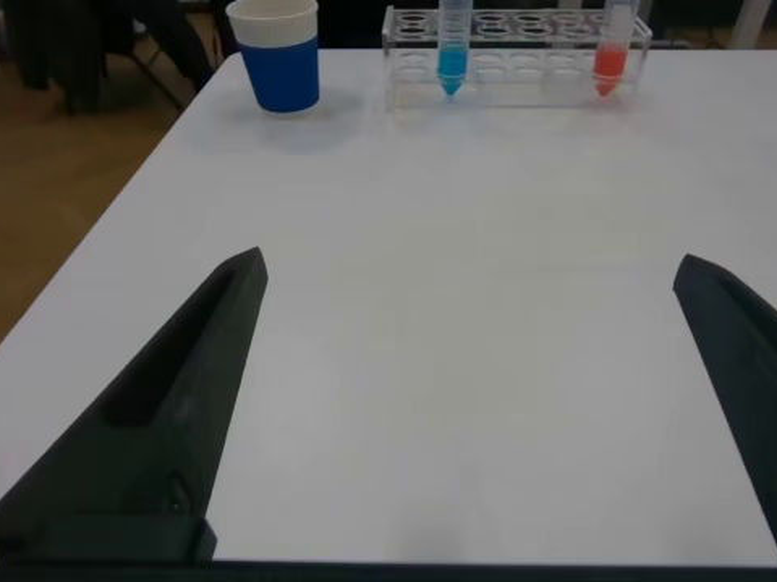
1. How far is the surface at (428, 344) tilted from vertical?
roughly 90 degrees
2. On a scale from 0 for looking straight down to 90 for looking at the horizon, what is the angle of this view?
roughly 46 degrees
